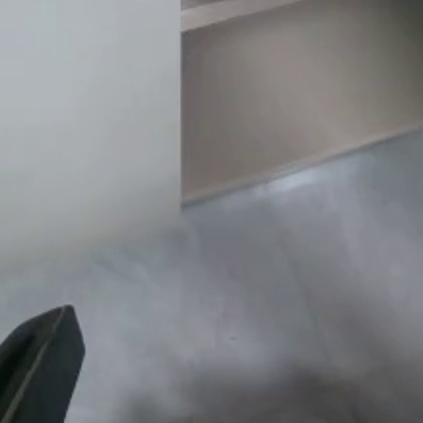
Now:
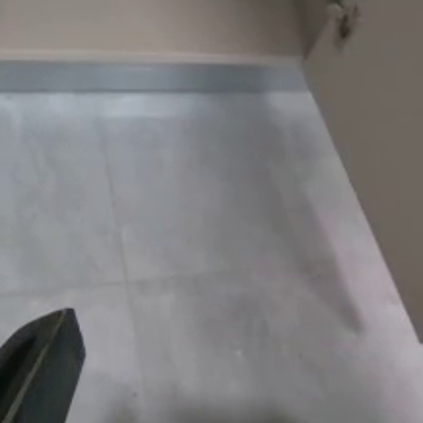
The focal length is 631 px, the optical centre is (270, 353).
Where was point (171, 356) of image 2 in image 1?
out of view
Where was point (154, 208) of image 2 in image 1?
[349, 293]
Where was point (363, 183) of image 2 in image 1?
out of view
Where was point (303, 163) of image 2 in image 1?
out of view
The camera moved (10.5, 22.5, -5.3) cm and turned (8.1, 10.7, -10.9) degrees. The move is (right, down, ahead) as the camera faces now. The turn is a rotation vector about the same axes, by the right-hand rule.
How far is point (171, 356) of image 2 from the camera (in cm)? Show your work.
Match in image 1: out of view, so can't triangulate
Estimated depth ≈ 77.6 cm
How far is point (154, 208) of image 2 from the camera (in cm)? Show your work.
Match in image 1: (349, 293)
Lens distortion: small
With the camera's turn undone = (349, 293) rotated by (-8.1, -10.7, 10.9) degrees = (233, 387)
Disparity in y = 387 - 208 = 179 px
Pixels from centre = 387 - 353 = 34 px
Depth = (focal length · move down - pixels from centre · move ahead) / disparity = (631 · 22.5 - 34 · (-5.3)) / 179 = (14197.5 - (-180.2)) / 179 = 14377.7 / 179 = 80.3 cm
